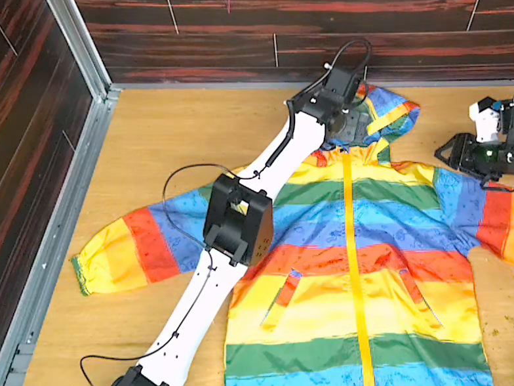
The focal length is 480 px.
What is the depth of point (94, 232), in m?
0.965
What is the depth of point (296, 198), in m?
1.008
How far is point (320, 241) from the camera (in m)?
0.942
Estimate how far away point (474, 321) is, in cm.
84.7
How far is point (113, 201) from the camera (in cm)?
103.1
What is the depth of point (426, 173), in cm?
104.3
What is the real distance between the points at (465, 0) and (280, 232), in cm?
63.6
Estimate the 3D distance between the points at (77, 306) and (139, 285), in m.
0.118
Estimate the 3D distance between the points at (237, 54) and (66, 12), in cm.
38.3
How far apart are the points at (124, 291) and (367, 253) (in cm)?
46.1
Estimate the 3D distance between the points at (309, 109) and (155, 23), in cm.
49.1
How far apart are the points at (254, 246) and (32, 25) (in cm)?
67.5
